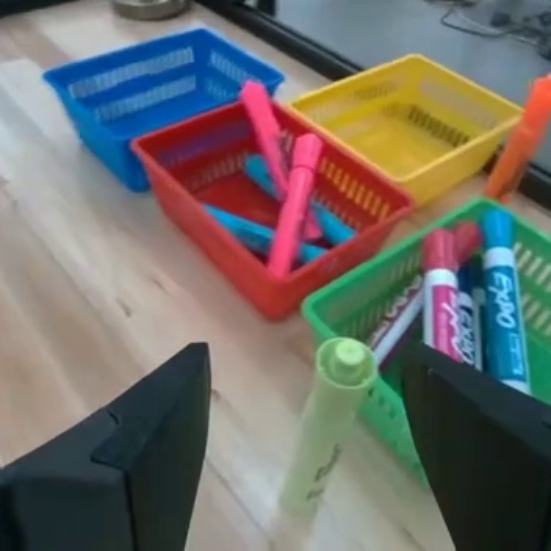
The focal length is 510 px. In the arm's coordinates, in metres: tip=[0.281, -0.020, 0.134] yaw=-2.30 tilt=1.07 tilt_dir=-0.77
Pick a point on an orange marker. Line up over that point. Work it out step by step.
Orange marker: at (548, 91)
Where the gripper would land: (254, 539)
Gap right in the picture ≈ 0.154 m
Gap up in the picture ≈ 0.202 m
Picture right, in the arm's axes = (cos(yaw), sin(yaw)) = (cos(-2.30), sin(-2.30)) = (-0.666, -0.746)
Picture up, in the arm's axes = (-sin(yaw), cos(yaw)) = (0.746, -0.666)
Move = gap right * picture right + gap up * picture up = 0.154 * (-0.666, -0.746) + 0.202 * (0.746, -0.666) = (0.048, -0.249) m
Goal = tip + move = (0.281, -0.020) + (0.048, -0.249) = (0.329, -0.269) m
Length of the move = sqrt(0.048^2 + (-0.249)^2) = 0.254 m
Already lined up (within 0.02 m)? 0.254 >= 0.02, so no
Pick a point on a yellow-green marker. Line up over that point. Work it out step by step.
Yellow-green marker: at (343, 360)
Where the gripper would land: (254, 539)
Gap right in the picture ≈ 0.017 m
Gap up in the picture ≈ 0.021 m
Picture right, in the arm's axes = (cos(yaw), sin(yaw)) = (cos(-2.30), sin(-2.30)) = (-0.666, -0.746)
Picture up, in the arm's axes = (-sin(yaw), cos(yaw)) = (0.746, -0.666)
Move = gap right * picture right + gap up * picture up = 0.017 * (-0.666, -0.746) + 0.021 * (0.746, -0.666) = (0.004, -0.027) m
Goal = tip + move = (0.281, -0.020) + (0.004, -0.027) = (0.285, -0.047) m
Length of the move = sqrt(0.004^2 + (-0.027)^2) = 0.027 m
Already lined up (within 0.02 m)? 0.027 >= 0.02, so no
